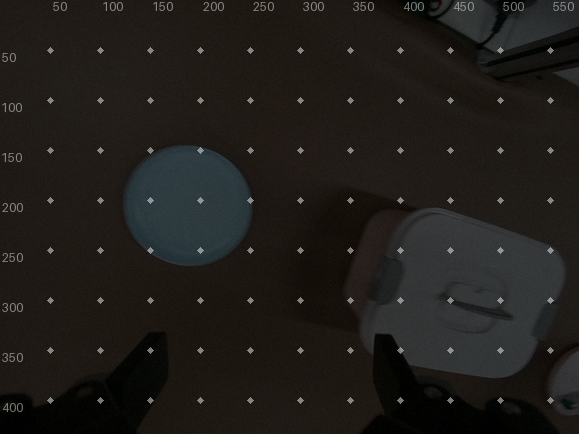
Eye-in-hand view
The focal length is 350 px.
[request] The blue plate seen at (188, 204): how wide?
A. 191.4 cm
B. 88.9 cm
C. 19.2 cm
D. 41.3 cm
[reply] C. 19.2 cm
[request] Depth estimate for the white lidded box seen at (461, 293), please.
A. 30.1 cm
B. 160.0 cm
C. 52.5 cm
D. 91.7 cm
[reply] C. 52.5 cm
